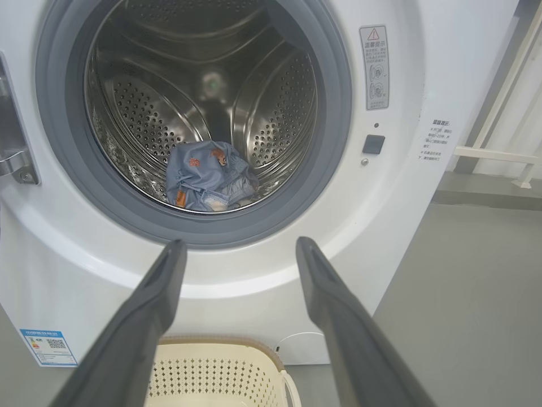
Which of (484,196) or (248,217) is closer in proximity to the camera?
(248,217)

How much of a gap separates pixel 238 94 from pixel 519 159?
4.805ft

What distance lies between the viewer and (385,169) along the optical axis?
0.347 meters

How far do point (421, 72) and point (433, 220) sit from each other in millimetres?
988

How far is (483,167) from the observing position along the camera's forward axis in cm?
149.4

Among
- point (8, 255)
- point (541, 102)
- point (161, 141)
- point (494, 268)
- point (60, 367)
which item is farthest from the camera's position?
point (541, 102)

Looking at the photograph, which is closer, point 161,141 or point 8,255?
point 8,255

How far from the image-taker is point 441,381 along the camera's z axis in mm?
563

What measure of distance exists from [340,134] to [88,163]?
11.52 inches

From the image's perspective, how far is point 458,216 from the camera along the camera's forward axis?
1176 mm

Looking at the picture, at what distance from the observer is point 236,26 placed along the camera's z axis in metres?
0.495

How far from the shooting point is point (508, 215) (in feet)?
4.093

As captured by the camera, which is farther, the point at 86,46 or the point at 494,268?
the point at 494,268

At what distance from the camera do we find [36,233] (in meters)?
0.305

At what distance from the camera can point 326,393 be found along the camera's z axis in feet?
1.693

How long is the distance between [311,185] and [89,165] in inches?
10.47

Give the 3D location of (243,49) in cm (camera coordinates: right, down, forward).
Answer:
(-5.4, -30.8, 53.4)

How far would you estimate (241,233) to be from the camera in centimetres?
37.2

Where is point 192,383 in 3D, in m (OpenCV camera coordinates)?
(-0.134, 0.309, 0.463)

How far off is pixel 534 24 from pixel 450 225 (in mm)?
897

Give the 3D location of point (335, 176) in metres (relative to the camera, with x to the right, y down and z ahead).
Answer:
(0.080, -0.034, 0.349)

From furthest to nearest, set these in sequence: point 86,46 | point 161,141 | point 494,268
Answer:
point 494,268 > point 161,141 > point 86,46

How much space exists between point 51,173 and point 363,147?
362 millimetres
